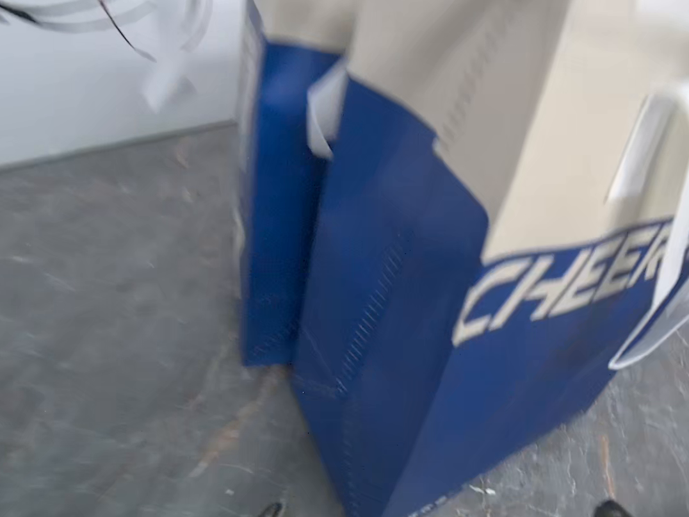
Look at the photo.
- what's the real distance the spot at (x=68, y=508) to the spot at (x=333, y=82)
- 0.227 m
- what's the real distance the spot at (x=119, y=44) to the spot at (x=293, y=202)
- 0.387 m
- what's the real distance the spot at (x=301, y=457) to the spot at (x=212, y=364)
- 0.088 m
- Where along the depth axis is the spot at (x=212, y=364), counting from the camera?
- 0.312 m
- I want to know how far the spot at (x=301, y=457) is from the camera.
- 0.266 m
